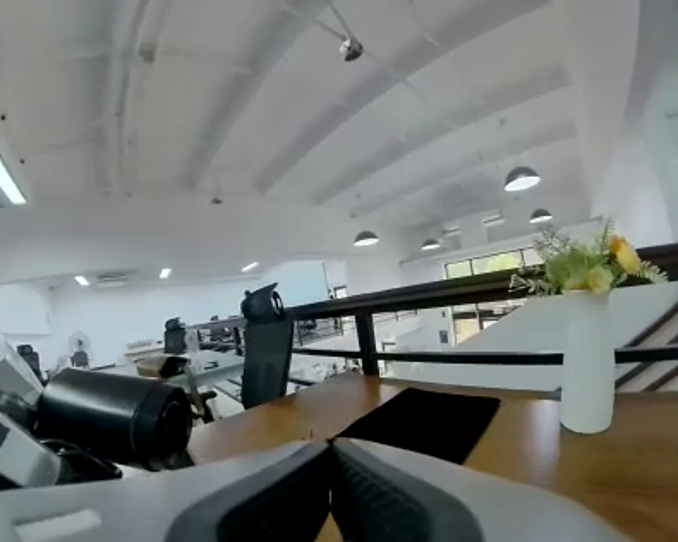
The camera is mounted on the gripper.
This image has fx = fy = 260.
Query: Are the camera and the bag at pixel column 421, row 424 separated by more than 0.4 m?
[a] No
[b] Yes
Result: [b] Yes
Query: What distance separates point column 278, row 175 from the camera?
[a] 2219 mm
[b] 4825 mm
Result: [b] 4825 mm
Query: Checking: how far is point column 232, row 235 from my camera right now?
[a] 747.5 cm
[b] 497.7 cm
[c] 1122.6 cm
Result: [b] 497.7 cm
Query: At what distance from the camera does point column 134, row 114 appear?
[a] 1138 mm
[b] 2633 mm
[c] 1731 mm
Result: [b] 2633 mm
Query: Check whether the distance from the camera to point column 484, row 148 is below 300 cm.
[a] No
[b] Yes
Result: [a] No
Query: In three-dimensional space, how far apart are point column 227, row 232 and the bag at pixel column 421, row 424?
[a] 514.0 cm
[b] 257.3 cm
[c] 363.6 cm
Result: [a] 514.0 cm
